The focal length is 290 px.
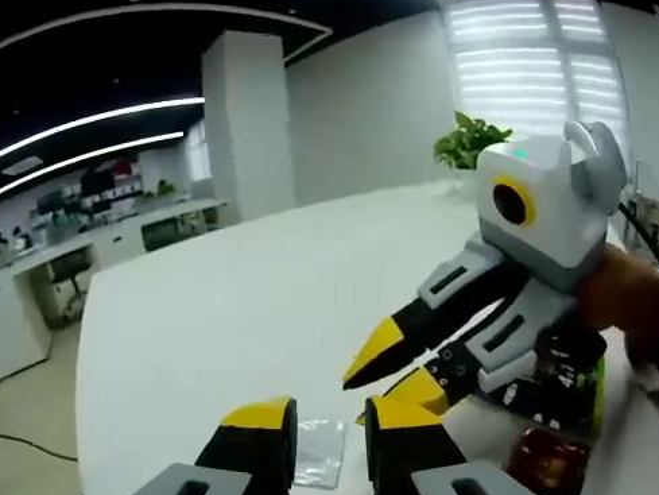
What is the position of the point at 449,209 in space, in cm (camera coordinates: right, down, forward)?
(39.4, -12.8, 87.9)

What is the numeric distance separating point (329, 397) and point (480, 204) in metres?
0.181

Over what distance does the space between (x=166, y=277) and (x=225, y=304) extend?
0.245 meters

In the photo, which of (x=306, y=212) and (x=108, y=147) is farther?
(x=108, y=147)

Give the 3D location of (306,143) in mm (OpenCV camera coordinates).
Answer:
(-291, -1345, 3523)

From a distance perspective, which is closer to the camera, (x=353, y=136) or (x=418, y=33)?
(x=418, y=33)

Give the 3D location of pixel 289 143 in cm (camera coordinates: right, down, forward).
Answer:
(-41.2, -107.5, 279.9)

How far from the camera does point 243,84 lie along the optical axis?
2.345 m

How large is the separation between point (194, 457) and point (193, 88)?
15.745ft

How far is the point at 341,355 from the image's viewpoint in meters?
0.260

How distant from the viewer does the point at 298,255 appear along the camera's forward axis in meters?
0.566

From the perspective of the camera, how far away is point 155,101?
11.181 feet

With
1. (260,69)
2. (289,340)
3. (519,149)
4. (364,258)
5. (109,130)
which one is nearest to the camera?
(519,149)

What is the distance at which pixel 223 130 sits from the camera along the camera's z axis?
2486mm

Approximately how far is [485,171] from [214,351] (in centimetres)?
29.8

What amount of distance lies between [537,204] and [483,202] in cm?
4.5

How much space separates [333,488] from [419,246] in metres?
0.482

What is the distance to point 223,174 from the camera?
8.832 feet

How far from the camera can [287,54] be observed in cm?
303.0

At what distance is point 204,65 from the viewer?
8.083 ft

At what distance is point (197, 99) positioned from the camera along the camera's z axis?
3747 mm

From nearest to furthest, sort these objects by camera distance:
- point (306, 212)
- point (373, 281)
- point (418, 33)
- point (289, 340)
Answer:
point (289, 340) → point (373, 281) → point (306, 212) → point (418, 33)

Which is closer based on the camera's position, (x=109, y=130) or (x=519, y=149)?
(x=519, y=149)
